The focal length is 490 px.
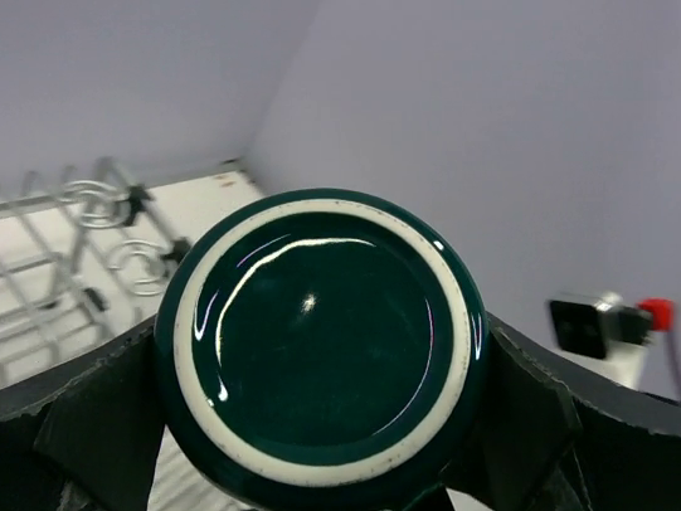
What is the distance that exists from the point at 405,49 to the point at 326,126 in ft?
0.615

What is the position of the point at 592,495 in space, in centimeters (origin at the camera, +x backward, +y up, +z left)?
(-7.4, -3.7, -3.9)

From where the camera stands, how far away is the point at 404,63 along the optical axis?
74.0 cm

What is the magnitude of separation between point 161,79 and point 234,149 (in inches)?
10.31

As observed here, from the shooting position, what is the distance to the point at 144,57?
24.65 inches

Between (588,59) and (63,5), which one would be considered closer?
(63,5)

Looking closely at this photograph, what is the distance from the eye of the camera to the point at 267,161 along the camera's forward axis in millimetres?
941

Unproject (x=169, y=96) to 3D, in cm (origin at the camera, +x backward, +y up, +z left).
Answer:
(-71.0, 22.8, 24.6)

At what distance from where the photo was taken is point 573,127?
2.076ft

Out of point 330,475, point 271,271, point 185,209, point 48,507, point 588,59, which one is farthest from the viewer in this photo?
point 185,209

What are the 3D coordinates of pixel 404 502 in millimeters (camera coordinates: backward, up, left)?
(-111, -57, -15)

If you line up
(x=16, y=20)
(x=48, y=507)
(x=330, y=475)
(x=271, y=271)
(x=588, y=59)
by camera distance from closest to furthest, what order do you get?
1. (x=48, y=507)
2. (x=330, y=475)
3. (x=271, y=271)
4. (x=16, y=20)
5. (x=588, y=59)

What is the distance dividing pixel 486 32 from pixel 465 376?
66.1 centimetres

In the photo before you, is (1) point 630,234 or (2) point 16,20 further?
(1) point 630,234

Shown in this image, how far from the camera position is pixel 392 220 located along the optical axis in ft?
0.426

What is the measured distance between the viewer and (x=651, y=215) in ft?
1.994

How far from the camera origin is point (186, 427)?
0.368ft

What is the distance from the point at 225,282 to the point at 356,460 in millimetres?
53

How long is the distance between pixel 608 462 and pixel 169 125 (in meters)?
0.780

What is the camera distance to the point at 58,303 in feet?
1.866

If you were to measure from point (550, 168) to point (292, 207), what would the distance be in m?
0.618

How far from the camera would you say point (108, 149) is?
0.700m

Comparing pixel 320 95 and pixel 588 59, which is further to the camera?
pixel 320 95
